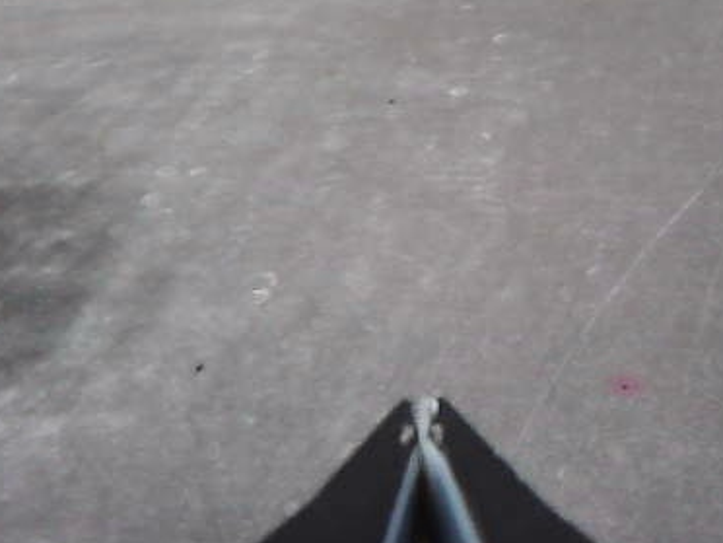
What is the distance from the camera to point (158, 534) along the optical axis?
10.96 inches

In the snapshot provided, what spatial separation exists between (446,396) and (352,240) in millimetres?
114

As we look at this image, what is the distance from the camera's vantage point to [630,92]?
47.5 centimetres

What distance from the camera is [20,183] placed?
0.498 meters

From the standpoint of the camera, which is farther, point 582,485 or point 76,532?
point 76,532

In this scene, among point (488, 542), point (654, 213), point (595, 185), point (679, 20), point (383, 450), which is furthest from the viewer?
point (679, 20)

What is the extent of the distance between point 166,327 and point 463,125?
0.202 metres

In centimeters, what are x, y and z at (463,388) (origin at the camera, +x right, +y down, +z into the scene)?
(3.6, 4.1, 30.7)

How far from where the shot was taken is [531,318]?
33.1 cm

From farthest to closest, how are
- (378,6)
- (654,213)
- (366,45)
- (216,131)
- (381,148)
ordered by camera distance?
(378,6) > (366,45) > (216,131) > (381,148) > (654,213)

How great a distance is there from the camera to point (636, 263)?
34.8 centimetres

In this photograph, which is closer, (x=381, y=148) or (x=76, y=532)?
(x=76, y=532)

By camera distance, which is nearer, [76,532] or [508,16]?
[76,532]

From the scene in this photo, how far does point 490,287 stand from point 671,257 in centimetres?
7.4

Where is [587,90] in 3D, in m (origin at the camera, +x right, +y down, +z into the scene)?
(0.128, -0.102, 0.486)

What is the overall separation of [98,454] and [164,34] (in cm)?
44.3

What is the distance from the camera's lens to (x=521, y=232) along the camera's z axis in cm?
38.0

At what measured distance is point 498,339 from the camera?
0.325 m

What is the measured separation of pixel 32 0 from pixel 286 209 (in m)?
0.501

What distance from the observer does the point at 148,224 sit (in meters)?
0.439

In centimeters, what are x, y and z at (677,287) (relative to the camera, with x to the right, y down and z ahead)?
(12.2, 0.6, 33.2)

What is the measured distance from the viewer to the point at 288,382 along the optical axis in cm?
32.6

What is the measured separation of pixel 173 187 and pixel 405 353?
7.64 inches
